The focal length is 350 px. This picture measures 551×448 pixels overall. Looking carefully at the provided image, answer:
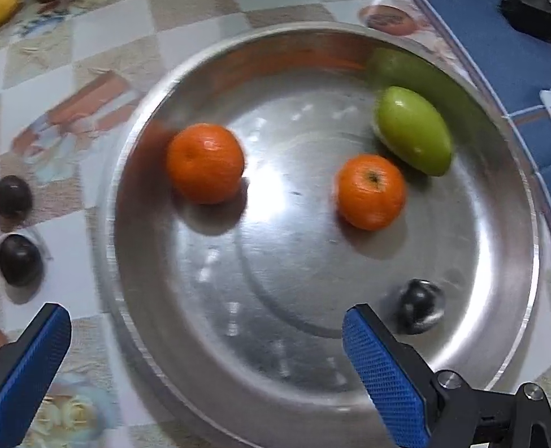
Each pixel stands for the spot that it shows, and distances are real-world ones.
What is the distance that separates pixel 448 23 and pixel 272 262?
0.842 ft

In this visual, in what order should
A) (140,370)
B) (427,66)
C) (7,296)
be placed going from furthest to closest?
1. (427,66)
2. (7,296)
3. (140,370)

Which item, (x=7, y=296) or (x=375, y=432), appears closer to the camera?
(x=375, y=432)

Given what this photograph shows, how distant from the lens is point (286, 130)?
0.193m

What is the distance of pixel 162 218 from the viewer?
167mm

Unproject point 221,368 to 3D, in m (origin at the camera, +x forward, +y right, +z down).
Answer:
(0.150, -0.023, 0.067)

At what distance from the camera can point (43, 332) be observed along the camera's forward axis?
3.10 inches

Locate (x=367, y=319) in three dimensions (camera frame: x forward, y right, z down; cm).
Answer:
(10.4, 3.0, 3.0)

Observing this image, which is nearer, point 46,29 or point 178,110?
point 178,110

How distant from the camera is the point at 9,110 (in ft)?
0.611

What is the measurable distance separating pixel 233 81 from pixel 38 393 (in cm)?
17.6

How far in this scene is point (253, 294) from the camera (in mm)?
165

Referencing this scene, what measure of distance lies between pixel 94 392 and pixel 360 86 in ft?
0.754

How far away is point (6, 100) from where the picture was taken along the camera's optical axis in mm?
188

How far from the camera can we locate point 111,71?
0.199 metres

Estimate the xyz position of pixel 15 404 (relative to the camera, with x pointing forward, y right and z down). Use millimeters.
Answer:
(57, -59, 45)

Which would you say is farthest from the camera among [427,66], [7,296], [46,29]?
[46,29]

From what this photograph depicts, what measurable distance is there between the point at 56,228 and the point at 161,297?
0.260 feet

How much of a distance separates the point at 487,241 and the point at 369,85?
0.384ft

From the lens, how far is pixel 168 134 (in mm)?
167

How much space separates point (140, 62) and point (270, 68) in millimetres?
90

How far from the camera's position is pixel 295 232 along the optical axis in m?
0.176

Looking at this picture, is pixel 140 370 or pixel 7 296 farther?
pixel 7 296
